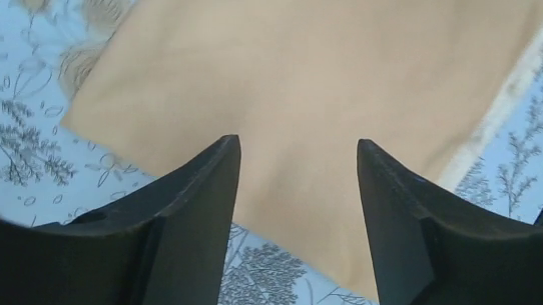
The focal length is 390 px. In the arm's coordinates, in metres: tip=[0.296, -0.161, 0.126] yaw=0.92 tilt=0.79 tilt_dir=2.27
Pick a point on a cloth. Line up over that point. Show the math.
Cloth: at (381, 21)
Spot straight below the gripper: (264, 109)
Gap right in the image ≈ 0.078 m
Gap up in the image ≈ 0.057 m
Image right, in the arm's axes = (cos(yaw), sin(yaw)) = (cos(0.92), sin(0.92)) = (0.606, 0.796)
Image up, in the arm's axes = (-sin(yaw), cos(yaw)) = (-0.796, 0.606)
Move = gap right · image right + gap up · image up = 0.078 · (0.606, 0.796) + 0.057 · (-0.796, 0.606) = (0.002, 0.097) m
Target = tip + move = (0.296, -0.161) + (0.002, 0.097) = (0.298, -0.064) m
Length of the move = √(0.002² + 0.097²) = 0.097 m
Lined up already (within 0.02 m)? 0.097 ≥ 0.02, so no
